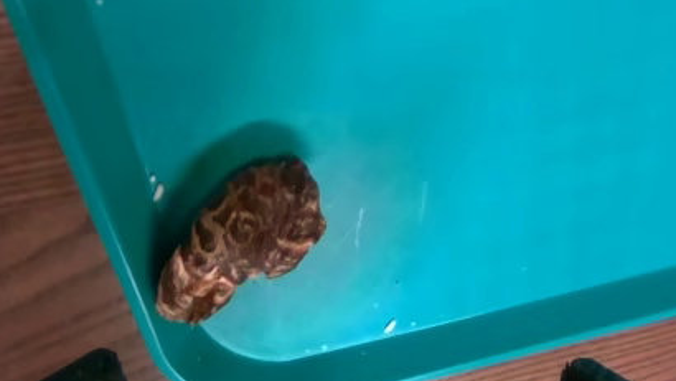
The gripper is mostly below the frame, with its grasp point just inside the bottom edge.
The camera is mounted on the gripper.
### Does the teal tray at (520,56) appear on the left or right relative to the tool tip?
Right

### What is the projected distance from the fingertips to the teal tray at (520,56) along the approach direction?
Around 11.1 cm

